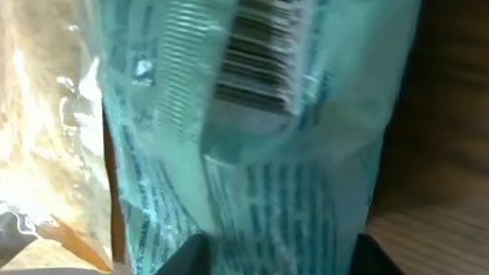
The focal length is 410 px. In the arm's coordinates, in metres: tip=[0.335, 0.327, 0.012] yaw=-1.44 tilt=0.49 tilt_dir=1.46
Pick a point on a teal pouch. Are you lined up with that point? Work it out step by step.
Teal pouch: at (254, 137)
Spot straight below the gripper: (273, 257)
Gap right in the picture ≈ 0.003 m
Gap up in the picture ≈ 0.036 m
Picture right, in the arm's axes = (cos(yaw), sin(yaw)) = (cos(-1.44), sin(-1.44)) = (0.130, -0.991)
Picture up, in the arm's axes = (-sin(yaw), cos(yaw)) = (0.991, 0.130)
Move = gap right · picture right + gap up · picture up = 0.003 · (0.130, -0.991) + 0.036 · (0.991, 0.130) = (0.036, 0.002) m
Target = tip + move = (0.335, 0.327) + (0.036, 0.002) = (0.371, 0.329) m
Distance to move = √(0.036² + 0.002²) = 0.036 m
Lined up (within 0.02 m)? 0.036 ≥ 0.02, so no
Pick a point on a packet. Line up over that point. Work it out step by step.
Packet: at (254, 74)
Spot straight below the gripper: (273, 257)
Gap right in the picture ≈ 0.002 m
Gap up in the picture ≈ 0.047 m
Picture right, in the arm's axes = (cos(yaw), sin(yaw)) = (cos(-1.44), sin(-1.44)) = (0.130, -0.991)
Picture up, in the arm's axes = (-sin(yaw), cos(yaw)) = (0.991, 0.130)
Move = gap right · picture right + gap up · picture up = 0.002 · (0.130, -0.991) + 0.047 · (0.991, 0.130) = (0.047, 0.004) m
Target = tip + move = (0.335, 0.327) + (0.047, 0.004) = (0.382, 0.331) m
Distance to move = √(0.047² + 0.004²) = 0.047 m
Lined up before the move (within 0.02 m)? 0.047 ≥ 0.02, so no
